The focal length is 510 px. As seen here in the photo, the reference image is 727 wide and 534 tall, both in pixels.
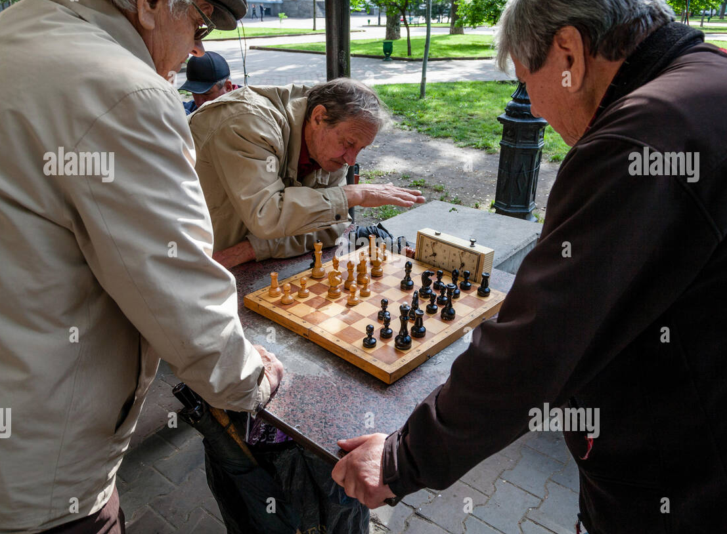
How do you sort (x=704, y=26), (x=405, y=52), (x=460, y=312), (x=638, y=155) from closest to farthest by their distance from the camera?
(x=638, y=155)
(x=460, y=312)
(x=405, y=52)
(x=704, y=26)

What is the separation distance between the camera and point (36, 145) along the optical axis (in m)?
1.14

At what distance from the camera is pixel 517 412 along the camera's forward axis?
3.93 feet

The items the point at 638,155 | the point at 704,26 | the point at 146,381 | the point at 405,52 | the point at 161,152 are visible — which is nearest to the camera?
the point at 638,155

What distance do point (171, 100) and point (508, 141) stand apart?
4296mm

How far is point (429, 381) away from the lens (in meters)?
1.80

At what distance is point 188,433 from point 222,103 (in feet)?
7.13

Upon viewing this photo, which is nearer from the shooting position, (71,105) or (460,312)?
(71,105)

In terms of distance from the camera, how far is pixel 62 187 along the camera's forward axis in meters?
1.15

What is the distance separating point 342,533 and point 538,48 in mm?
1997

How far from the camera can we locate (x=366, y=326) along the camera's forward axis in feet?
6.71

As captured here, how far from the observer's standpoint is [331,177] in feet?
10.1

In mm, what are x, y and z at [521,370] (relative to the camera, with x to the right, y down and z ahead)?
(361, 236, 1160)

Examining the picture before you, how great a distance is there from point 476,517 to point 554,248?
7.36 ft

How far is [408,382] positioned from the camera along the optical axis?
1.80 meters

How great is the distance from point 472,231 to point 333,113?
1535mm

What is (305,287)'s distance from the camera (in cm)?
232

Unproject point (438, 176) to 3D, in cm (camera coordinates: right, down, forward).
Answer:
(116, -139, 795)

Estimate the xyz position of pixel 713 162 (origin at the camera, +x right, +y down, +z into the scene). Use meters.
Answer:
(0.68, -0.20, 1.00)

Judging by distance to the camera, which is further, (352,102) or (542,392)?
(352,102)

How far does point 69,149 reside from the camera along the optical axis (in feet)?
3.71

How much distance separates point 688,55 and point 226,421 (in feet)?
6.04
